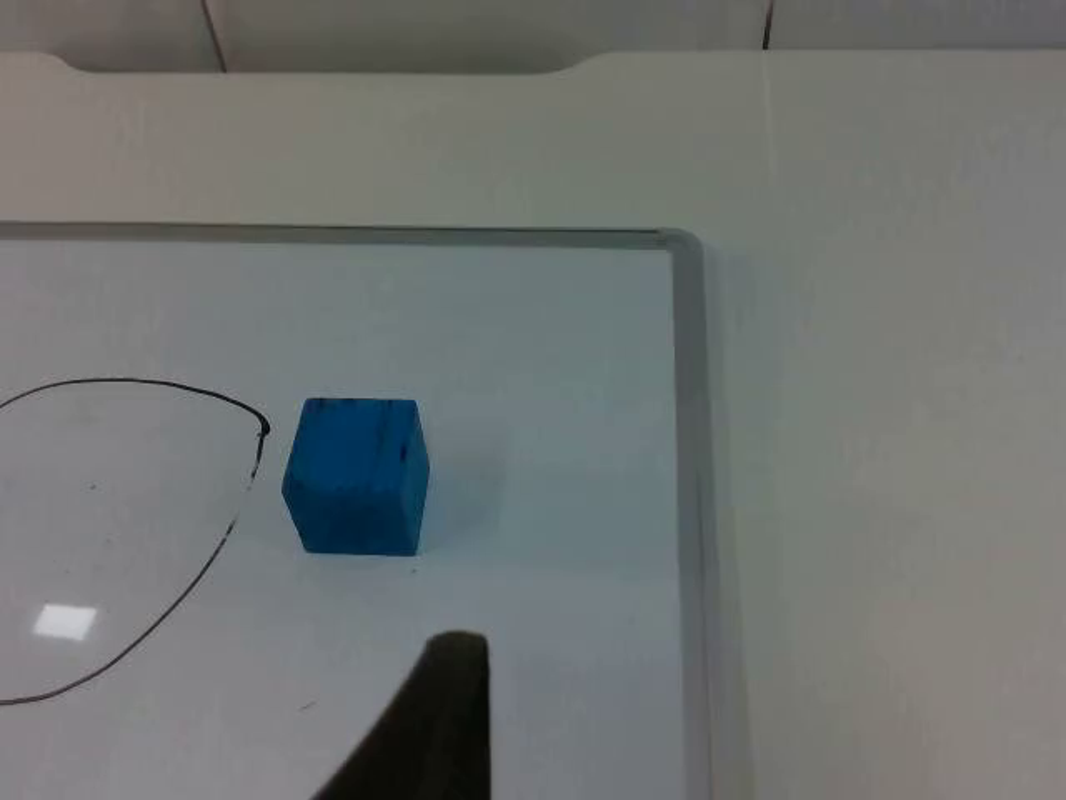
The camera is 37.7 centimetres above the tabletop.
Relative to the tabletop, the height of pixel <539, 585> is 0.0 centimetres.
